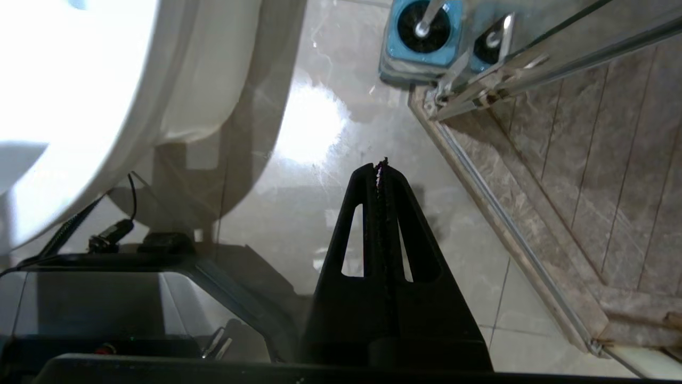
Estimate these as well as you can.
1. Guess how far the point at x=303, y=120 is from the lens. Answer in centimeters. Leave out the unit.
67.0
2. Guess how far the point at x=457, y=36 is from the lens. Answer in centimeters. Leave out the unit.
48.3
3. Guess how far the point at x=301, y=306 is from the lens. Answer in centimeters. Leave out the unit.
71.1
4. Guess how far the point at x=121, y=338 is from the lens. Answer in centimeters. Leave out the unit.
45.9
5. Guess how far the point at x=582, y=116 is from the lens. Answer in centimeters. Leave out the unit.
64.4
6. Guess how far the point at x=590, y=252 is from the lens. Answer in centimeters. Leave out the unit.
67.4
